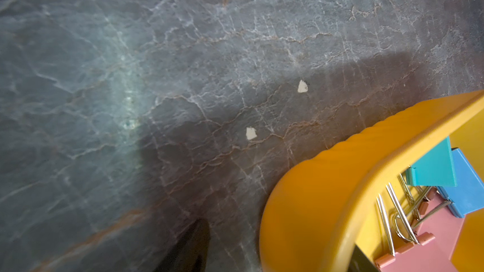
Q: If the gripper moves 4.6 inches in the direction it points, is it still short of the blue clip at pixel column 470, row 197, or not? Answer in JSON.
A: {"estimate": false}
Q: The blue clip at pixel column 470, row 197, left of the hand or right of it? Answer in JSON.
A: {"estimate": "right"}
